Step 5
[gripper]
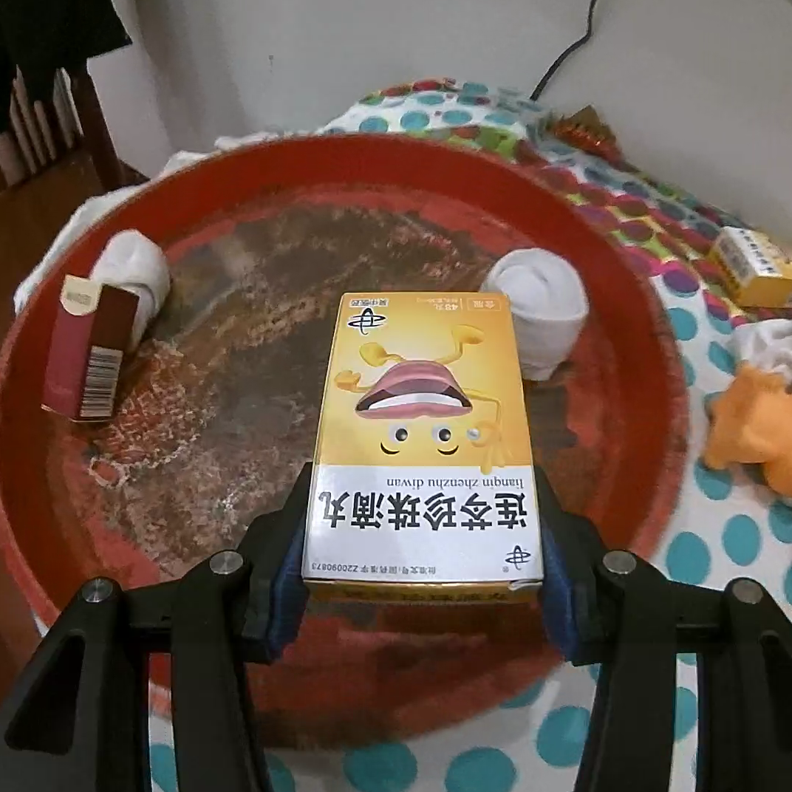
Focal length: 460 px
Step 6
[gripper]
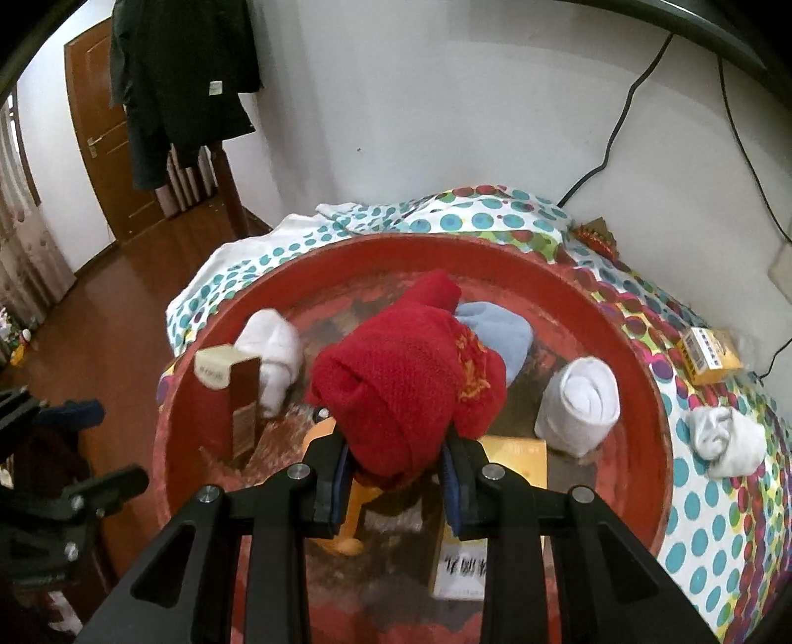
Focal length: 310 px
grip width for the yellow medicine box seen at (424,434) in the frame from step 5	2 inches
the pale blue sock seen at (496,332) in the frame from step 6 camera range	7 inches
